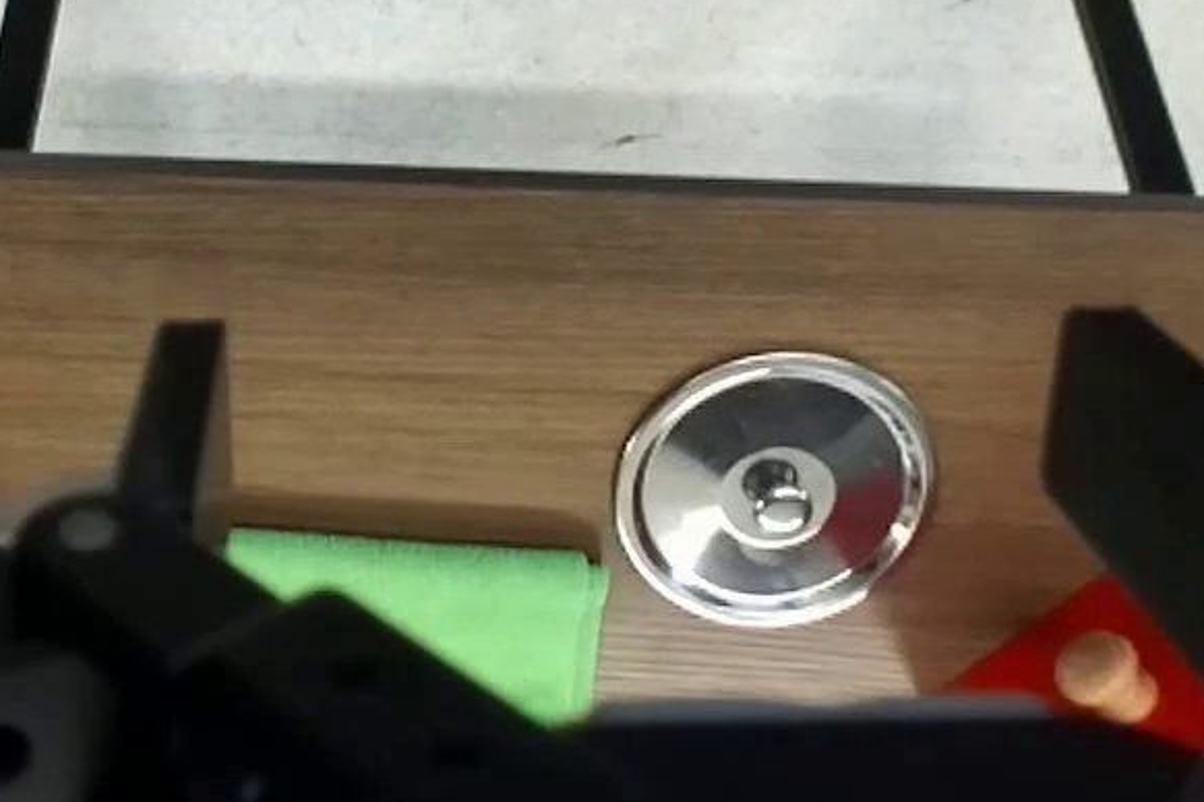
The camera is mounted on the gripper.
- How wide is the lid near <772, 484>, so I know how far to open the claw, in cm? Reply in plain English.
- The lid near <772, 484> is approximately 9.7 cm in width.
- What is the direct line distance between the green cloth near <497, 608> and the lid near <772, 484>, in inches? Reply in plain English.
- The distance separating the green cloth near <497, 608> and the lid near <772, 484> is roughly 3.7 in.
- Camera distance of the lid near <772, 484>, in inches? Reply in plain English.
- Relative to the camera, the lid near <772, 484> sits at a depth of 18.5 in.
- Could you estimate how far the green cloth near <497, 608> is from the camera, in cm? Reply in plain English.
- The distance between the lens and the green cloth near <497, 608> is 47.2 cm.
